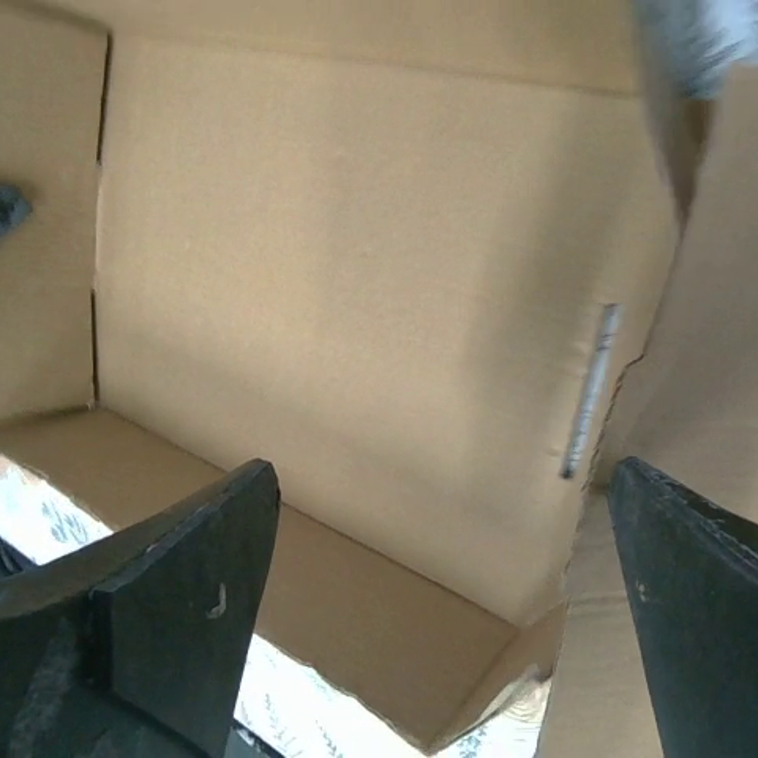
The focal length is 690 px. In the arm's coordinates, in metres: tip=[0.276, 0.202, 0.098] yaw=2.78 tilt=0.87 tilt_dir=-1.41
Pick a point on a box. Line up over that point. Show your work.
Box: pixel (326, 275)
Where the gripper would land: (584, 407)
Gap right in the picture ~ -0.104 m
Gap up in the picture ~ 0.044 m
Picture right, in the arm's axes = (cos(yaw), sin(yaw)) = (cos(2.78), sin(2.78)) = (-0.935, 0.354)
Picture up, in the arm's axes = (-sin(yaw), cos(yaw)) = (-0.354, -0.935)
Move = gap right * picture right + gap up * picture up = -0.104 * (-0.935, 0.354) + 0.044 * (-0.354, -0.935) = (0.082, -0.078) m
New position = tip + move = (0.276, 0.202) + (0.082, -0.078) = (0.358, 0.124) m
Distance to move = sqrt(0.082**2 + (-0.078)**2) = 0.113 m
Already lined up (within 0.02 m)? 0.113 >= 0.02, so no
